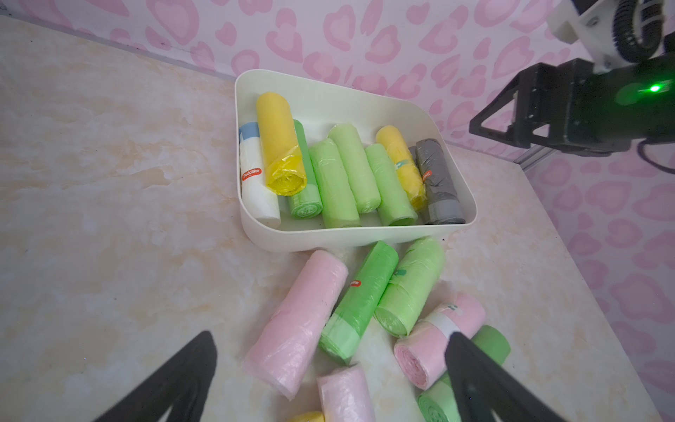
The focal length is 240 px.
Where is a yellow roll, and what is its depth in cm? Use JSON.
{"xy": [282, 155], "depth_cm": 27.1}
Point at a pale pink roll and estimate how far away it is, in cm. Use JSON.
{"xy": [277, 359], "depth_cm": 21.4}
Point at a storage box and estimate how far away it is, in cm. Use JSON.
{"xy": [324, 104], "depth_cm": 41.7}
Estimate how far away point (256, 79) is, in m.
0.35
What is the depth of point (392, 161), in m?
0.40
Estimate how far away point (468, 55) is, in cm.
45.7
